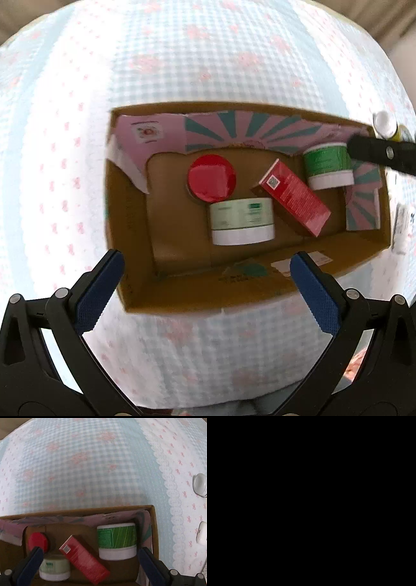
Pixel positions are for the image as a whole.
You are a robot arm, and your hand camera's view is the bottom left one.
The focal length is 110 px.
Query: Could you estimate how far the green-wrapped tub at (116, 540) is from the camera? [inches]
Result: Approx. 6.5 inches
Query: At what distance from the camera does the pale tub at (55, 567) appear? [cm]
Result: Approx. 17.1 centimetres
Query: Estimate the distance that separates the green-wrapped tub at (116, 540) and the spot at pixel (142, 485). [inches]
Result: Approx. 5.7 inches
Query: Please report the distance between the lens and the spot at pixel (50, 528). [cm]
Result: Approx. 24.0 centimetres
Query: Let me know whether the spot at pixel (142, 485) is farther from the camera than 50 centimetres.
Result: Nope
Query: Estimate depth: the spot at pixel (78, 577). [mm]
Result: Approx. 207 millimetres
